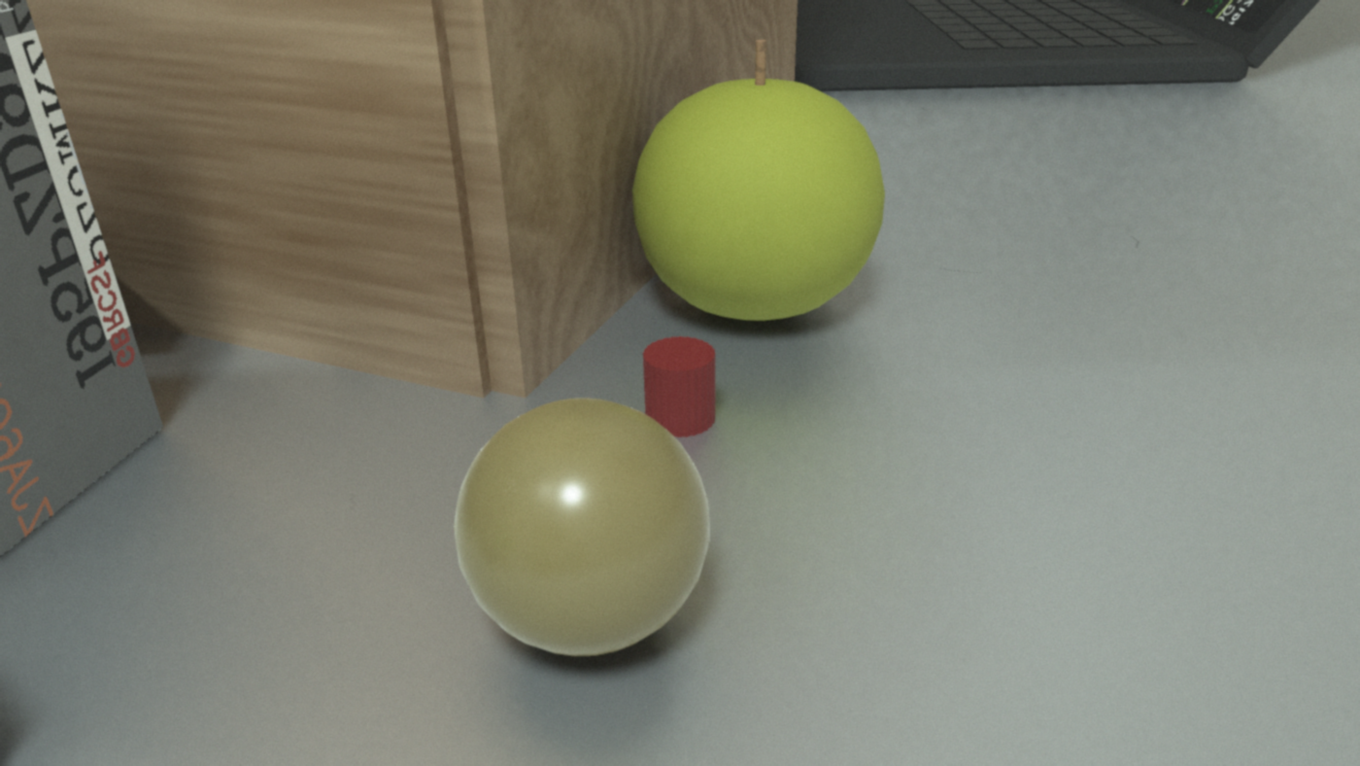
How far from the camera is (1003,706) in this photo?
15.3 centimetres

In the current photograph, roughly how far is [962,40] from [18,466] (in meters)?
0.447

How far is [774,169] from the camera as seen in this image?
22.8cm

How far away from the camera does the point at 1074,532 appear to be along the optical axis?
0.618 feet

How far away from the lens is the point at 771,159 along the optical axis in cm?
22.8

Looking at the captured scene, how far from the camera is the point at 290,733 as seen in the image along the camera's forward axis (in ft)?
0.494

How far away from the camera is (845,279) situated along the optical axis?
249mm

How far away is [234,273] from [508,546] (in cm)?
14.3

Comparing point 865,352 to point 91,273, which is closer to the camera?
point 91,273

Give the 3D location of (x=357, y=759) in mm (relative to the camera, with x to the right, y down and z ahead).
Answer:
(-46, 54, 146)

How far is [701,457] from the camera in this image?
212 mm

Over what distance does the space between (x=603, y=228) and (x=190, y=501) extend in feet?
0.372

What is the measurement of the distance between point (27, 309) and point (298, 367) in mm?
68

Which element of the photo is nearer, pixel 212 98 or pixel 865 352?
pixel 212 98

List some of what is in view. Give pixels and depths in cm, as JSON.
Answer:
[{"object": "cap", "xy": [680, 385], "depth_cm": 21.2}]

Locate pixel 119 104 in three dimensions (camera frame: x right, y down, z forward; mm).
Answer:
(-129, -64, 235)

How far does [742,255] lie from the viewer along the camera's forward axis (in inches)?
9.20

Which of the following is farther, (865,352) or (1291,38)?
(1291,38)
